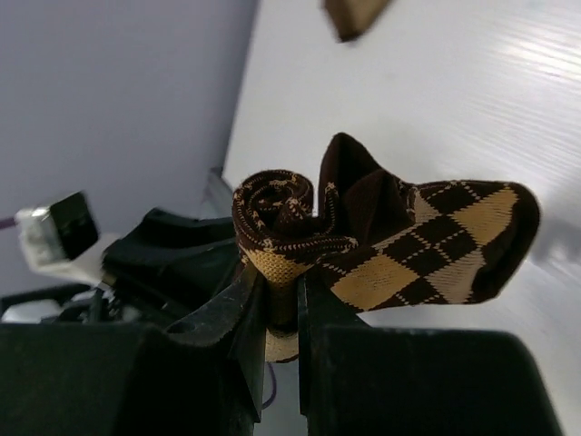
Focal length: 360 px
Q: The spot at [283, 271] nearer to the lens than the spot at [110, 288]? (yes/no)
A: Yes
Q: Please tell me the depth of the spot at [265, 48] as seen from the camera. Answer in meters.
A: I'd estimate 0.504 metres.
Q: Camera-to-spot at [254, 378] range? Answer in meters.
A: It's 0.093 metres away.
Q: Let me know the depth of the spot at [343, 389]. Answer in meters.
A: The depth is 0.031 metres.
Q: depth from camera for the spot at [425, 83]
Answer in meters.
A: Estimated at 0.315 metres.
Q: Checking: how far is the spot at [128, 156] from my camera right now? Answer in meters.
A: Its depth is about 0.605 metres.
Q: Between the spot at [283, 271] and the spot at [128, 156], what's the distance? Answer in meters.
A: It comes to 0.581 metres.
